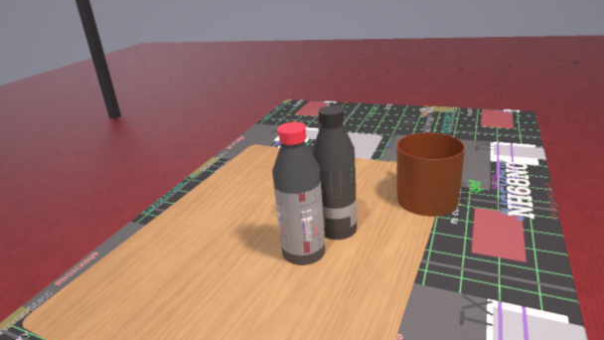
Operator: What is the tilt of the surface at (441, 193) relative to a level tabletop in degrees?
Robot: 89
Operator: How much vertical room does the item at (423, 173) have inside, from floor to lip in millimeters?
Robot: 83
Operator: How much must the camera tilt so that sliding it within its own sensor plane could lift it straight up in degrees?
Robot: 28
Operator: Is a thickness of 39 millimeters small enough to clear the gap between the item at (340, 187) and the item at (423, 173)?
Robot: Yes.
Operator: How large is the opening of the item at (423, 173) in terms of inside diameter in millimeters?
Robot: 84
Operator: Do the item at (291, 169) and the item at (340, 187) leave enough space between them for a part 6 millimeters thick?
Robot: Yes.
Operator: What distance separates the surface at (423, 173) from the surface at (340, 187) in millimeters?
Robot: 116
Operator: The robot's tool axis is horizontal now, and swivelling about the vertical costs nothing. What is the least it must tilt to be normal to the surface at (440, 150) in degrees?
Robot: 0
